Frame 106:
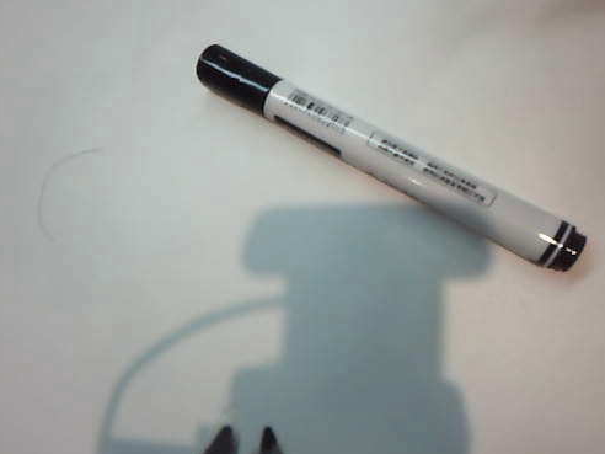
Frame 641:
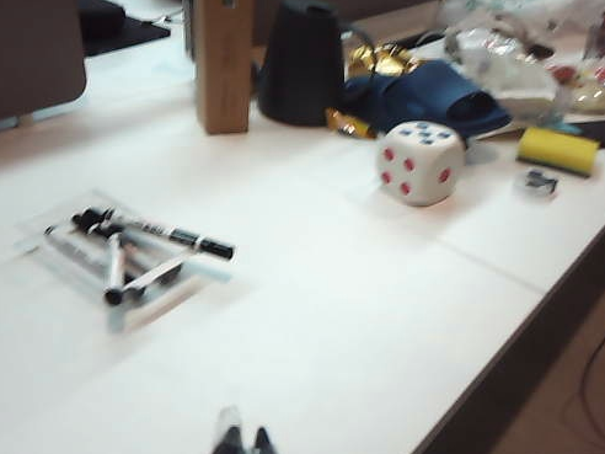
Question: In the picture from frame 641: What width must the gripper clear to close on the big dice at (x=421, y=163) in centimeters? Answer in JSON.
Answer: {"estimate_cm": 11.1}

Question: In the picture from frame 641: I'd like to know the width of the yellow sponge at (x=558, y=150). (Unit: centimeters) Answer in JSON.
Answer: {"estimate_cm": 4.7}

